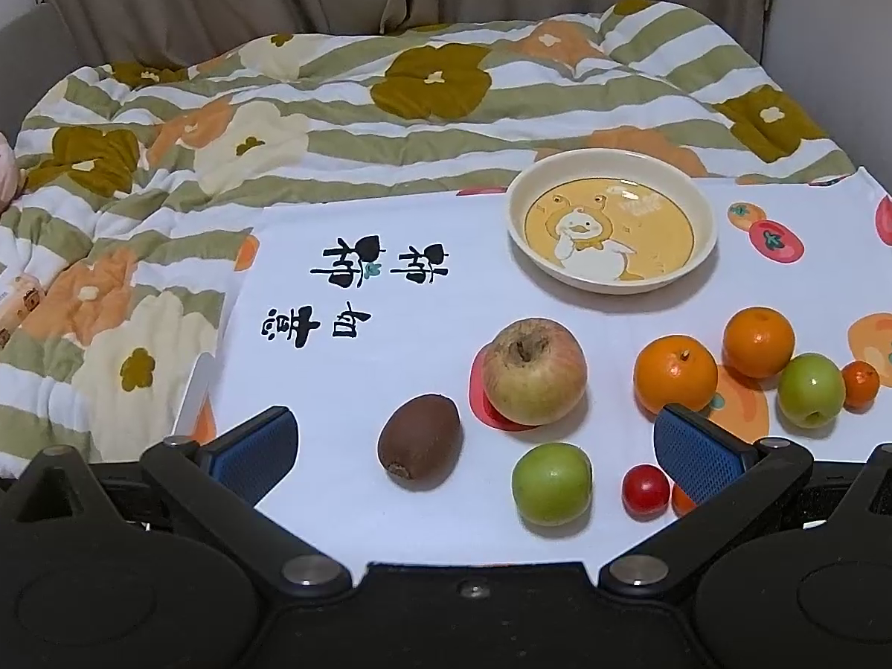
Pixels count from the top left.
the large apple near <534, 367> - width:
7 cm
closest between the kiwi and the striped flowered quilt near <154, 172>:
the kiwi
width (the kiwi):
5 cm
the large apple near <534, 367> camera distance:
35 cm
